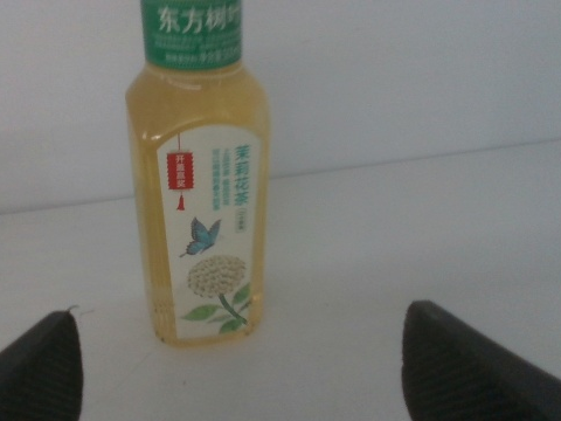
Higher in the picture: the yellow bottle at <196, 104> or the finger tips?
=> the yellow bottle at <196, 104>
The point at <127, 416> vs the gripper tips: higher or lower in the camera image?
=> lower
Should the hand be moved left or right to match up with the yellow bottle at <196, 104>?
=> left
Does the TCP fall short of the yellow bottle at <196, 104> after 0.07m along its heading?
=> yes
